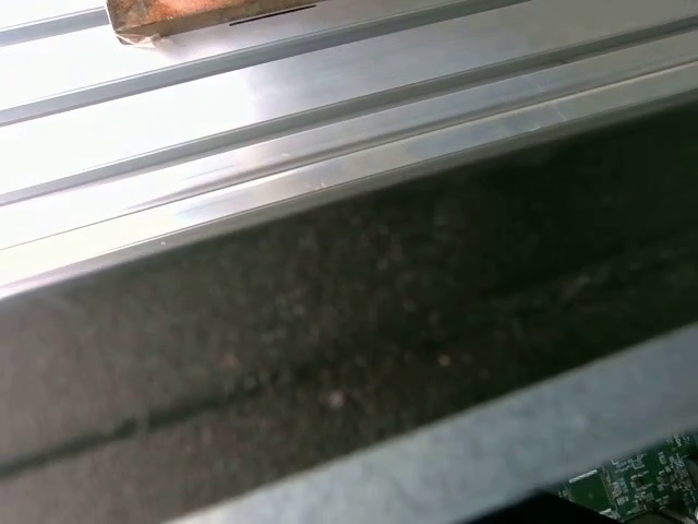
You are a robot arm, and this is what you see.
<question>Camera distance of point (154, 159)? Measure in millimeters.</question>
<answer>198</answer>
<question>Give the depth of point (400, 149) relative to the camera. Measure in millimeters.</question>
<answer>207</answer>
<question>So how far away from us is point (197, 197) in this picture? Measure in millimeters.</question>
<answer>196</answer>
